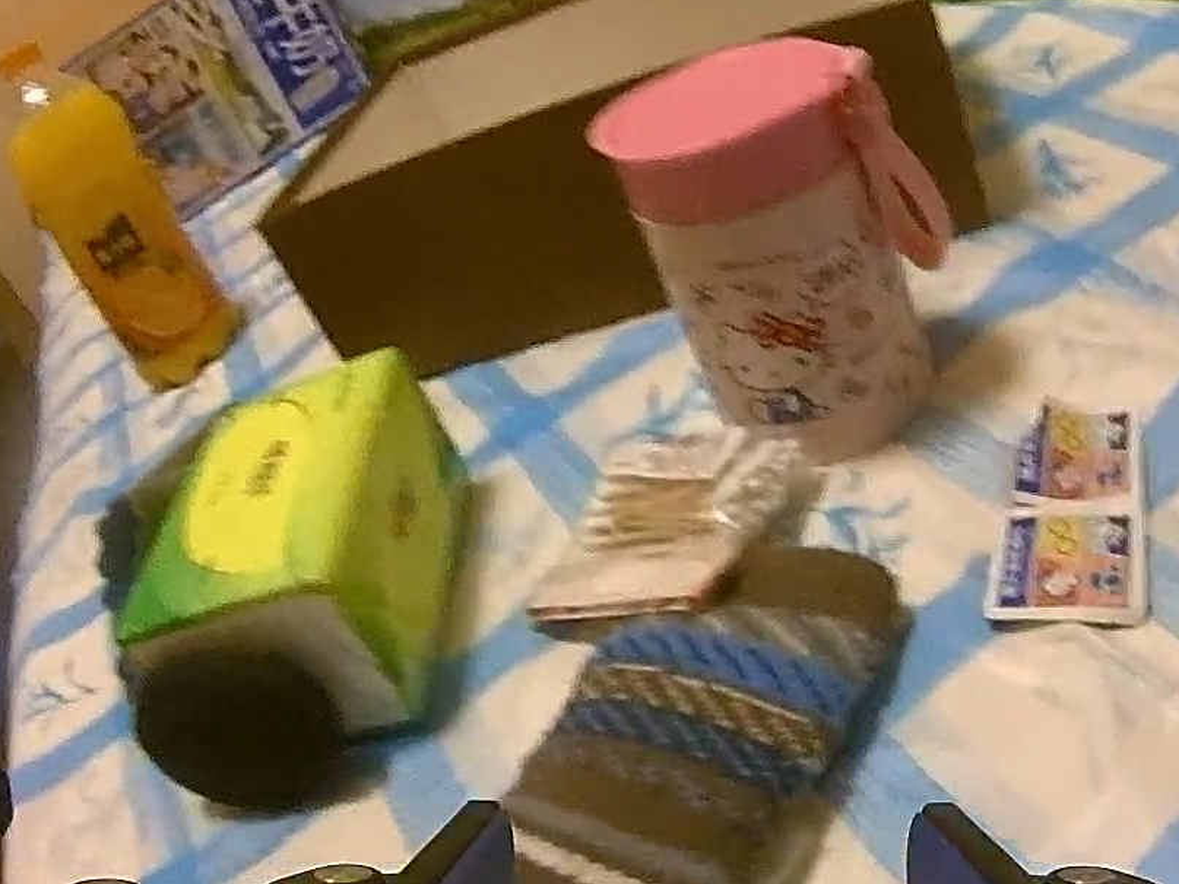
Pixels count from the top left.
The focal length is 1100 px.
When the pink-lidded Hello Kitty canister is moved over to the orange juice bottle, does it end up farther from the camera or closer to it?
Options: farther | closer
farther
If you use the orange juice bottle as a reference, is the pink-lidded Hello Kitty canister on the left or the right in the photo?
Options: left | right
right
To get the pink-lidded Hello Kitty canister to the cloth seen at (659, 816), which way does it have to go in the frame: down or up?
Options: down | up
down
